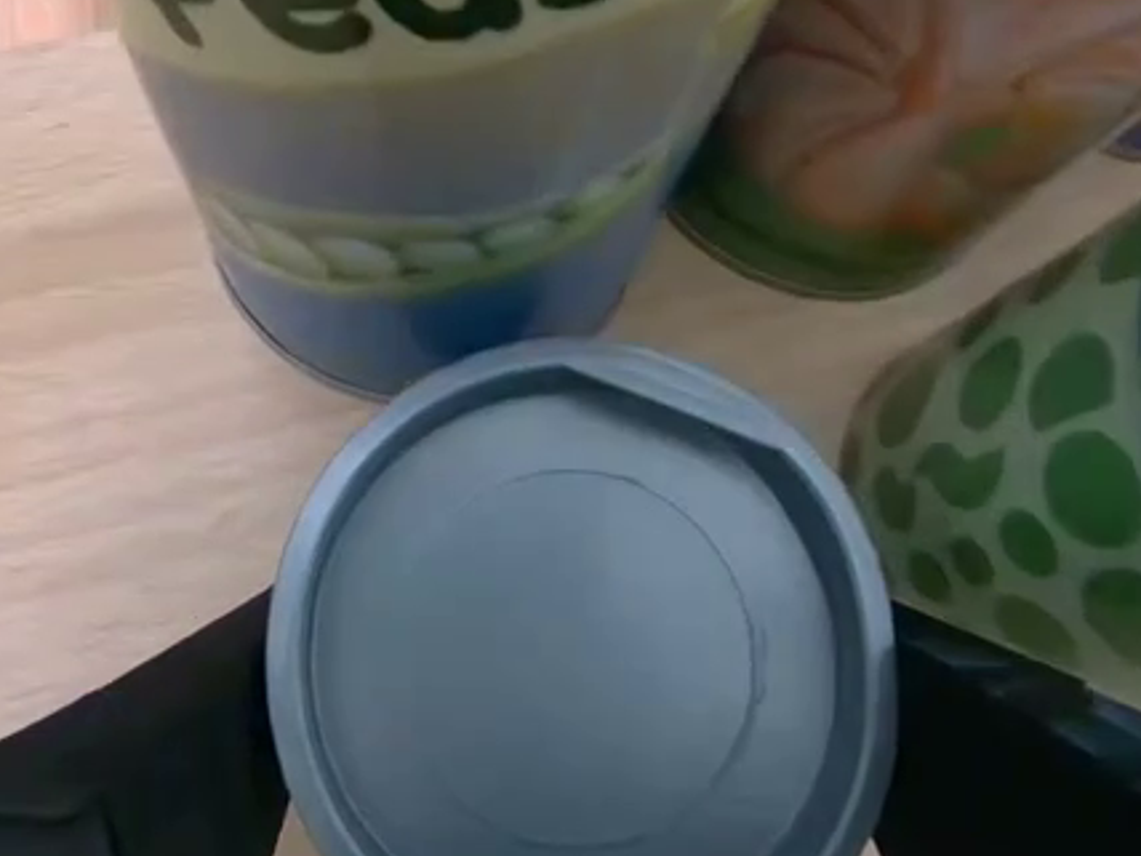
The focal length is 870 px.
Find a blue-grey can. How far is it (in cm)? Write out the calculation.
Location: (582, 678)
Edge pixels: (270, 640), (891, 640)
Span in the image = 891 - 270 = 621 px
Actual span ≈ 6.2 cm
Distance from the camera = focal length · actual span / span in the image = 870 · 6.2 / 621 = 8.7 cm
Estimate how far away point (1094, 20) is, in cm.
8.3
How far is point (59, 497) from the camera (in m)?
0.12
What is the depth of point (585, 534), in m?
0.09
